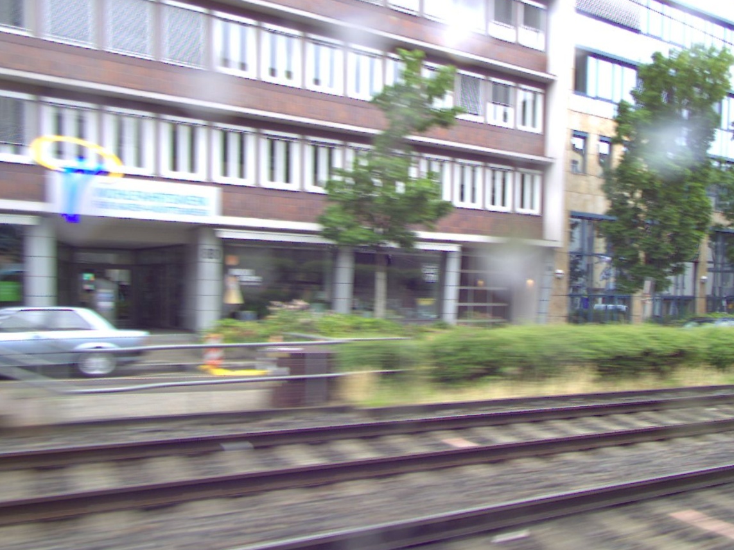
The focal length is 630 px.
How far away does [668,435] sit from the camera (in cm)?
746

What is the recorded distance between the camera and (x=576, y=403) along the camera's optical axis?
29.6ft

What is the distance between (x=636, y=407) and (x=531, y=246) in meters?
17.7

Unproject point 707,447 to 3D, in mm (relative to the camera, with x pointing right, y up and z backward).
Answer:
(3788, -1839, -6770)

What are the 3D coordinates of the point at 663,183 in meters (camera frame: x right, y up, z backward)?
(10.92, 3.25, -23.05)

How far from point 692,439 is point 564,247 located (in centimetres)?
2052

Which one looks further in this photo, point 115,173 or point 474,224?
point 474,224

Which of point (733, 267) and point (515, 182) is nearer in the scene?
point (515, 182)

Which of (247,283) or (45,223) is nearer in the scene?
(45,223)

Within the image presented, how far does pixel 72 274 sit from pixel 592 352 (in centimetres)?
1857

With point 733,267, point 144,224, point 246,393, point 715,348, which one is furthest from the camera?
point 733,267

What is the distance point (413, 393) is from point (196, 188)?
11.8 meters

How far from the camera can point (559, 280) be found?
2662cm

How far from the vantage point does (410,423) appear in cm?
775

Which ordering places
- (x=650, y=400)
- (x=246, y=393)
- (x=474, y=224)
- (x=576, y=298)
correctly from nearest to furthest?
(x=246, y=393) → (x=650, y=400) → (x=474, y=224) → (x=576, y=298)

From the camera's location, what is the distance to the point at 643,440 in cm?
705

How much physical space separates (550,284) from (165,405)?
69.5 feet

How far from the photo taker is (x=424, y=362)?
34.3 ft

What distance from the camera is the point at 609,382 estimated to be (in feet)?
35.6

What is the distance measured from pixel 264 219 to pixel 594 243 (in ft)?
53.4

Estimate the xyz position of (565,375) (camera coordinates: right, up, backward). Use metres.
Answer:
(3.42, -1.65, -10.66)

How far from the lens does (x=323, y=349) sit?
852 cm

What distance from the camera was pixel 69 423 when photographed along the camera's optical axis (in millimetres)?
6830
